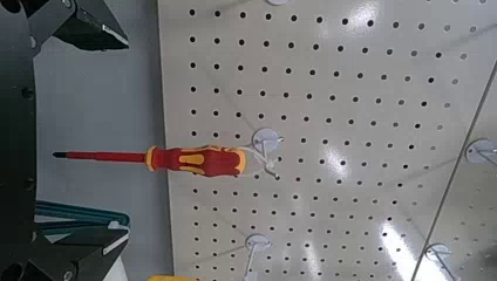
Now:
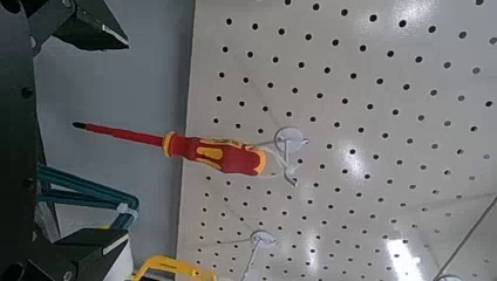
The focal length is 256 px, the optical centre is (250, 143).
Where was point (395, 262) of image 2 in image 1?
[385, 241]
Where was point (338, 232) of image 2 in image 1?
[327, 222]
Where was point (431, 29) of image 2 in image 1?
[370, 23]
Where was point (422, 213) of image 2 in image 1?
[398, 189]
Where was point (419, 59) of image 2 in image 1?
[365, 49]
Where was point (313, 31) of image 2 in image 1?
[269, 37]
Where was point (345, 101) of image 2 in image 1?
[309, 96]
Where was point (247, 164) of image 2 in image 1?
[229, 164]
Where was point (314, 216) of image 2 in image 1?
[302, 209]
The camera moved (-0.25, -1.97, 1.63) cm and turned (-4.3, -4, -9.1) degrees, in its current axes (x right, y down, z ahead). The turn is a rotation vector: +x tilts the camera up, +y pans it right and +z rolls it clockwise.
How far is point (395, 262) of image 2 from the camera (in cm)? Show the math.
Same point in image 1: (385, 241)
Lens distortion: small
Corrected for the turn = (385, 241) rotated by (4.3, 4, 9.1) degrees = (388, 244)
Parallax in y = 244 - 262 = -18 px
Pixels from centre = 244 - 143 = 101 px
Depth = (focal length · move down - pixels from centre · move ahead) / parallax = (256 · (-1.97) - 101 · 1.63) / (-18) = (-504.32 - 164.63) / (-18) = -668.95 / (-18) = 37.2 cm
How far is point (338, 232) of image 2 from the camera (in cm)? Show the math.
Same point in image 1: (327, 222)
Lens distortion: small
Corrected for the turn = (327, 222) rotated by (4.3, 4, 9.1) degrees = (333, 215)
Parallax in y = 215 - 232 = -17 px
Pixels from centre = 215 - 143 = 72 px
Depth = (focal length · move down - pixels from centre · move ahead) / parallax = (256 · (-1.97) - 72 · 1.63) / (-17) = (-504.32 - 117.36) / (-17) = -621.68 / (-17) = 36.6 cm
